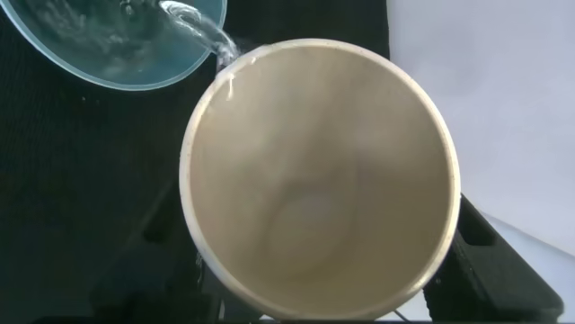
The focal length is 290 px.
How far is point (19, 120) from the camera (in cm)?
17.2
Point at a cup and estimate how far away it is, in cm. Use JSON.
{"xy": [360, 181], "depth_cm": 11.5}
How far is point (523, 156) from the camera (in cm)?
38.4
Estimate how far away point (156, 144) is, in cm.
22.6
